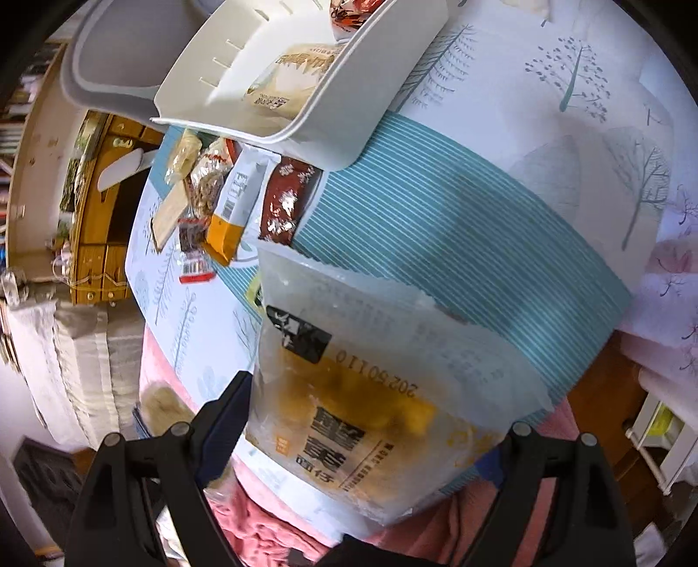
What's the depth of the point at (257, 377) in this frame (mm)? 93 millimeters
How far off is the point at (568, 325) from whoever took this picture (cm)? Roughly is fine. 14 centimeters
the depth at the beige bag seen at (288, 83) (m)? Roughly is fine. 0.18 meters
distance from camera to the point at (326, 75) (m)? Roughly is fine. 0.10 meters
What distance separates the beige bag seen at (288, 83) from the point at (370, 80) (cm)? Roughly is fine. 10 centimeters
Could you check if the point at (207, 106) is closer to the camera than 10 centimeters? no
